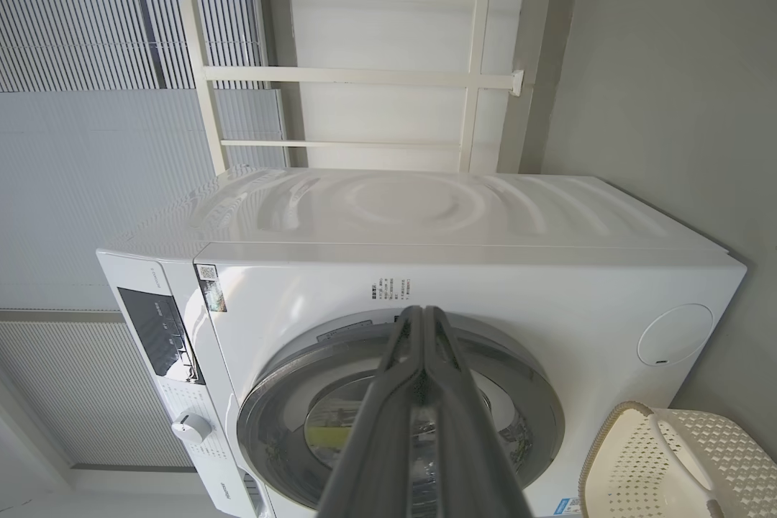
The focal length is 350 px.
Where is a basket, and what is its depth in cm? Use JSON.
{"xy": [715, 454], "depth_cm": 36.2}
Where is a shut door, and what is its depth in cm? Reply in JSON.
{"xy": [276, 410], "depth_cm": 43.2}
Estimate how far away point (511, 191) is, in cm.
59.9
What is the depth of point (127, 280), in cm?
40.0
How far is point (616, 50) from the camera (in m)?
0.67
